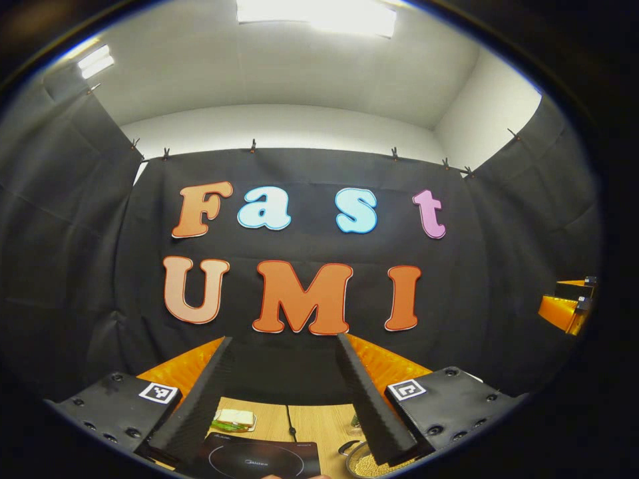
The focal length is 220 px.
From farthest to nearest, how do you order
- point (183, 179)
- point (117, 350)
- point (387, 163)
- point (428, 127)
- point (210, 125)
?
1. point (428, 127)
2. point (210, 125)
3. point (387, 163)
4. point (183, 179)
5. point (117, 350)

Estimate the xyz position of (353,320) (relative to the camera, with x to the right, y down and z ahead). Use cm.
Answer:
(14.2, 35.5, 76.8)

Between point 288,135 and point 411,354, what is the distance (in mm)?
2057

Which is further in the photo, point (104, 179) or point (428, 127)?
point (428, 127)

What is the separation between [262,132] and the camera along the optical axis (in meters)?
1.72

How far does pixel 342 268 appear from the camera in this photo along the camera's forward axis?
830mm

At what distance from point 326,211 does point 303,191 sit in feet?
0.50

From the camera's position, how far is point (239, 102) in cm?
172.9

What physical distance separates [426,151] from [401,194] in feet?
5.12

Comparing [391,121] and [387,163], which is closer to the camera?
[387,163]

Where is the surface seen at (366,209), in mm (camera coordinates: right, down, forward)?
(216, -153, 942)

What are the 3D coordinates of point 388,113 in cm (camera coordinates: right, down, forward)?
(85.8, -158.0, 191.5)

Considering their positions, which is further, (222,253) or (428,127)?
(428,127)

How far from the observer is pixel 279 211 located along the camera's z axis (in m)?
0.90

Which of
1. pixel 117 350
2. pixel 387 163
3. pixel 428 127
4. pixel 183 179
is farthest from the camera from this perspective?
pixel 428 127

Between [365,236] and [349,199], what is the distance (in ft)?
0.67

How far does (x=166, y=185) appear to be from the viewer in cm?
90.2

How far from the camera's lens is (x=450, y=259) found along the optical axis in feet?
3.00

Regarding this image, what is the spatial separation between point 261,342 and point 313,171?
0.89 metres

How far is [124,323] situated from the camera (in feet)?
1.82

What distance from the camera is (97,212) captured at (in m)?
0.53

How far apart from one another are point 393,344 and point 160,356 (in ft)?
3.37

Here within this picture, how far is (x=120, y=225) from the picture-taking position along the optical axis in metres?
0.69
